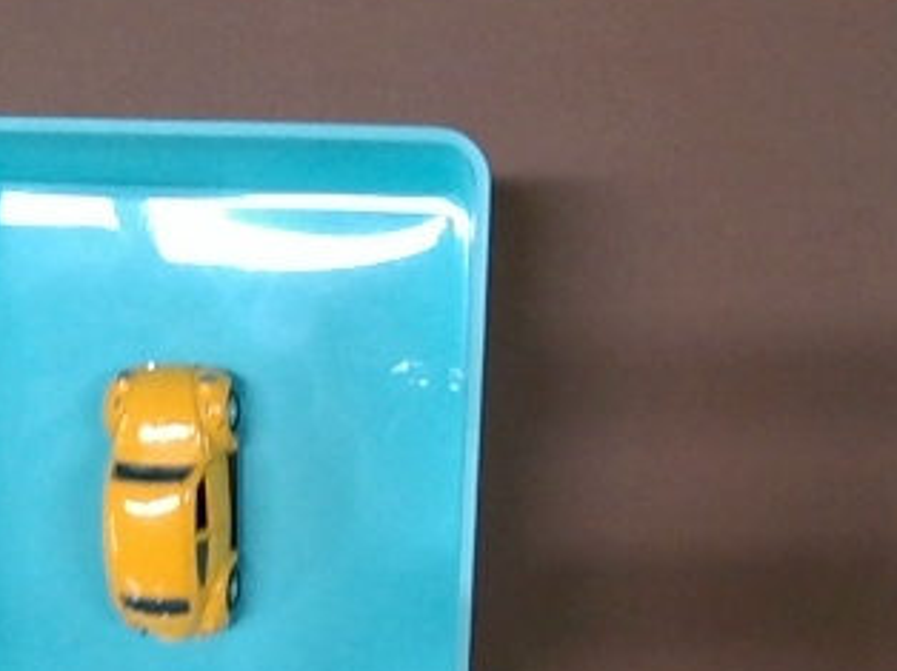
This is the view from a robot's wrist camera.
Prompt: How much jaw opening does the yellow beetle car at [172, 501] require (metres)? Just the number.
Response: 0.048

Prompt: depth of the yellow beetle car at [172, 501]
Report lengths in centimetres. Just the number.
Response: 39.8

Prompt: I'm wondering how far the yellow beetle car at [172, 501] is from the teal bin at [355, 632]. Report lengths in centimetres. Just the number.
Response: 9.2

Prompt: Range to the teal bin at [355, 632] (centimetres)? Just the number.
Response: 44.1

